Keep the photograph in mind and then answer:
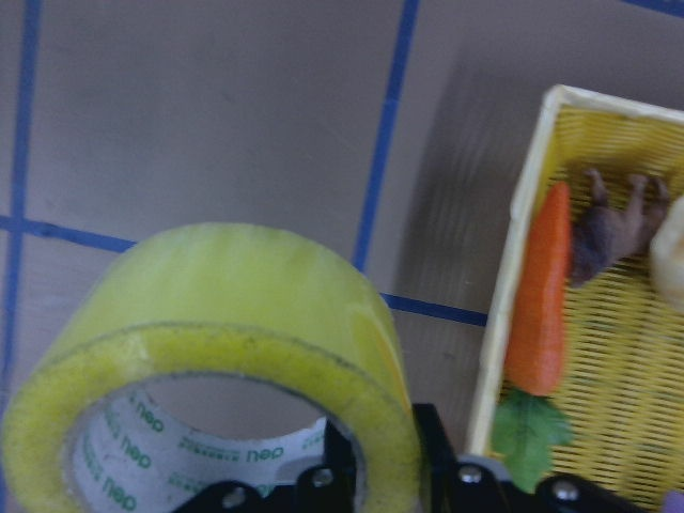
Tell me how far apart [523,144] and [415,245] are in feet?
0.336

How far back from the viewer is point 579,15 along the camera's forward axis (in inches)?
13.06

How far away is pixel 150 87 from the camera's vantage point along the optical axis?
0.331m

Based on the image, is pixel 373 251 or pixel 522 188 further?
pixel 373 251

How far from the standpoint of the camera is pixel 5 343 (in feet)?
1.185

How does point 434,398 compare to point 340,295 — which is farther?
point 434,398

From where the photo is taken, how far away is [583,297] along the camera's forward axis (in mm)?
356

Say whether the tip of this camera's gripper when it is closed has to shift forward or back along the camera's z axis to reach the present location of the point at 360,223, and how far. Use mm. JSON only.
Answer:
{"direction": "forward", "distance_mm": 194}

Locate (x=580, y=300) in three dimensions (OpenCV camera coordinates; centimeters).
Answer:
(16.9, 3.2, 35.6)

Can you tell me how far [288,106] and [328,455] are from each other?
0.859ft

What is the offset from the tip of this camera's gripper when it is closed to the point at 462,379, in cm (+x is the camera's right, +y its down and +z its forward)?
(7.9, 3.7, 22.1)

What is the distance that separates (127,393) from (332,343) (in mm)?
48

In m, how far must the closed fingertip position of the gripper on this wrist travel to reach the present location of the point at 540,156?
0.203

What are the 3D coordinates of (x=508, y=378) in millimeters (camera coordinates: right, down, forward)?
(115, 86, 349)

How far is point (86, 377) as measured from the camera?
4.19 inches

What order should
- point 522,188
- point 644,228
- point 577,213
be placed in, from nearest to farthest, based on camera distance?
point 522,188 → point 644,228 → point 577,213

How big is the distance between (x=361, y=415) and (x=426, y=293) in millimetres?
256

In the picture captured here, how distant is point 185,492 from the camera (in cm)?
15.5

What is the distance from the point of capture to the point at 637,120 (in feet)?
0.955

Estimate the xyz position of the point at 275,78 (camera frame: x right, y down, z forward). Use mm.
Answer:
(-46, -119, 333)

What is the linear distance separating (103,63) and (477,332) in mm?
321

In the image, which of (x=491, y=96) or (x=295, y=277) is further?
(x=491, y=96)

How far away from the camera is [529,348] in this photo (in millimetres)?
330

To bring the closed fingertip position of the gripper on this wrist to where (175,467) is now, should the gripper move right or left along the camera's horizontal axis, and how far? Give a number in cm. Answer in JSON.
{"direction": "left", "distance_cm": 6.6}

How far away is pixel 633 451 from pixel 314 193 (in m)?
0.309

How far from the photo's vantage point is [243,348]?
0.103m

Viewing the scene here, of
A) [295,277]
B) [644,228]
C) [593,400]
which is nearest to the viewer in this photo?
[295,277]
